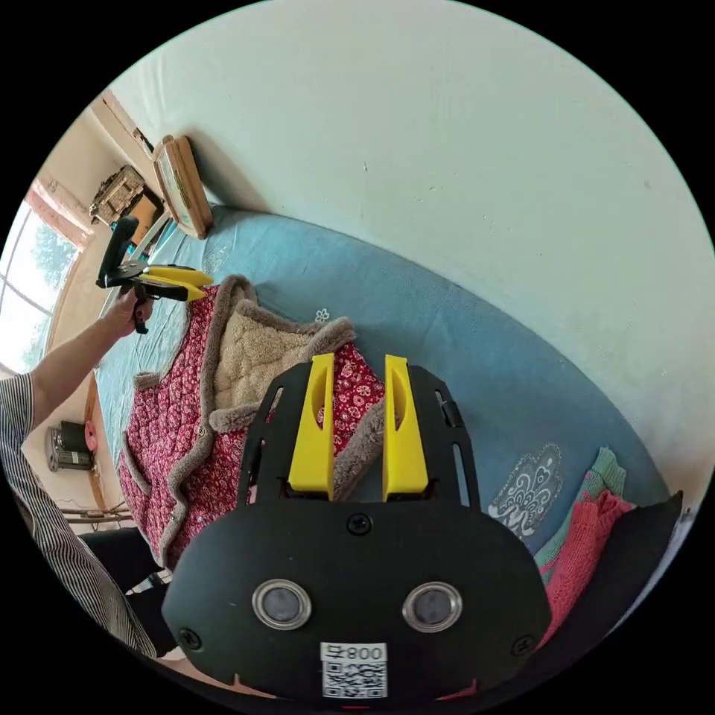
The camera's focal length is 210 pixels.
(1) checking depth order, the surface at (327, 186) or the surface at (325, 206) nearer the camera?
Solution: surface at (327, 186)
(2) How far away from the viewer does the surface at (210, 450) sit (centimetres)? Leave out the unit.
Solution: 26.3
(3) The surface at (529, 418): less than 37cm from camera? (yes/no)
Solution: Yes
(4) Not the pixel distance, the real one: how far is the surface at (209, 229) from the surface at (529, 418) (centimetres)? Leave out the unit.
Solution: 85.8
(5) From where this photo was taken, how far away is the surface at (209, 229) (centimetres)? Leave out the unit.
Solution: 44.9
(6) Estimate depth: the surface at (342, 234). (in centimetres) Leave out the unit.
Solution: 34.6
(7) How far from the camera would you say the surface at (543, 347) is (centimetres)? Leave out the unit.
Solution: 23.7
